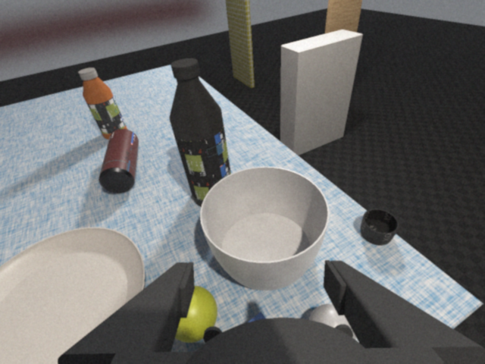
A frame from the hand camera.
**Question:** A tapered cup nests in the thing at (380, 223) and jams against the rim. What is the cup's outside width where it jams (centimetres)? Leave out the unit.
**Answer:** 3.7

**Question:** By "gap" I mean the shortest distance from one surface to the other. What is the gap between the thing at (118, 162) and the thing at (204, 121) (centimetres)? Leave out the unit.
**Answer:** 9.8

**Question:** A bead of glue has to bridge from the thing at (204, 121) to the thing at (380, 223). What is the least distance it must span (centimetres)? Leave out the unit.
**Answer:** 18.7

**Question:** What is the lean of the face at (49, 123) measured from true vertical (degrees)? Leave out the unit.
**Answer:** 90

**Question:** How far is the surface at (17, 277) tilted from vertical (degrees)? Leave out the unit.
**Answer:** 67

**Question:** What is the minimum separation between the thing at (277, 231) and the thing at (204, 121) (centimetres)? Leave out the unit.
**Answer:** 2.9

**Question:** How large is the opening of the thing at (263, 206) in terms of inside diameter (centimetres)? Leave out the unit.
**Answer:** 13.7

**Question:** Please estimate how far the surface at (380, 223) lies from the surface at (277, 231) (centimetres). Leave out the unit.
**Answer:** 13.4

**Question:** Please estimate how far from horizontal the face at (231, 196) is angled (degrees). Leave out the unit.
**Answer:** 83

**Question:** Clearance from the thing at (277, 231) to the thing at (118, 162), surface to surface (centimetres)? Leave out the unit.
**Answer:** 17.6

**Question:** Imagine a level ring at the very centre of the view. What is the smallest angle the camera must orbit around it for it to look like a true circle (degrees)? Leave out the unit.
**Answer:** 48

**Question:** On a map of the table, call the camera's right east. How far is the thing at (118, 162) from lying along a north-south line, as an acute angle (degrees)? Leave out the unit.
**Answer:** 9

